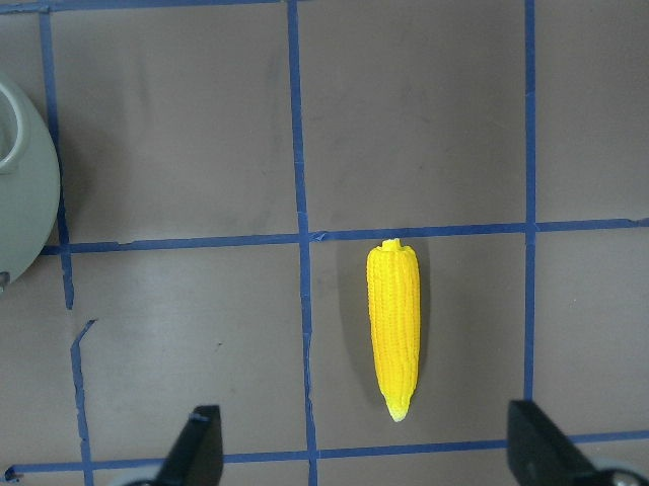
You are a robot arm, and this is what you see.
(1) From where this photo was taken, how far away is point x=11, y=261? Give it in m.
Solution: Depth: 0.397 metres.
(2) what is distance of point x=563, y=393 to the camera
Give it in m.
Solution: It's 0.510 metres away.
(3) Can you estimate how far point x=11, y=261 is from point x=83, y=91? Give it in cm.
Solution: The distance is about 18.0 centimetres.
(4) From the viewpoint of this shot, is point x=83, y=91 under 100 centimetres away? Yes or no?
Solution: Yes
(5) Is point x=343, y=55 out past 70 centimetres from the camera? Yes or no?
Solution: No
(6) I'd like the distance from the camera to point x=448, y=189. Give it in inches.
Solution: Roughly 19.0 inches.
